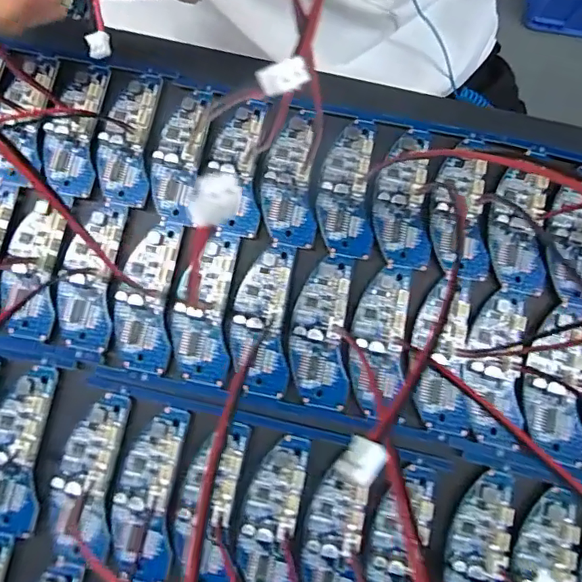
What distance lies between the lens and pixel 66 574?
0.749 ft

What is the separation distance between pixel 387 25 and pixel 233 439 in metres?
0.297

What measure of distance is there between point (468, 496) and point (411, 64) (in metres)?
0.313

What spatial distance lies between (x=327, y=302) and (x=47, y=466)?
134 mm

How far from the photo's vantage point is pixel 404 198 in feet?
0.737

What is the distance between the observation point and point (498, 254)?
22.8 centimetres

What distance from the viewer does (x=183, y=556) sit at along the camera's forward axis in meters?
0.226

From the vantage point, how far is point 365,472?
22.5 centimetres

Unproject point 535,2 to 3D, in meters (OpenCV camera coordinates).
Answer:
(0.501, -0.587, 0.952)

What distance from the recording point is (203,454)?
22.9 cm

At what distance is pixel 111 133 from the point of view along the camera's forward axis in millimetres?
234

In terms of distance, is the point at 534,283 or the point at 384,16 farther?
the point at 384,16

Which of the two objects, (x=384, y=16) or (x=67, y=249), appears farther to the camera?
(x=384, y=16)

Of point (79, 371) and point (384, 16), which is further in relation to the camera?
point (384, 16)

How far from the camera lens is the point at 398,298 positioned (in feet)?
0.743

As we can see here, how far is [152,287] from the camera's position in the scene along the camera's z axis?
0.763 feet

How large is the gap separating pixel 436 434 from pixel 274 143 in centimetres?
14.5

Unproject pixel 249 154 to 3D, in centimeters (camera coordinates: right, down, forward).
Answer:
(-1.9, -6.5, 23.3)

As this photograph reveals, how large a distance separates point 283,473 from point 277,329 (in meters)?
0.057

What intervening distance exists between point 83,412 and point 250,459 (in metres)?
0.073

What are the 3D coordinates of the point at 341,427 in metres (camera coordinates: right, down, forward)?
(0.022, 0.055, 0.228)
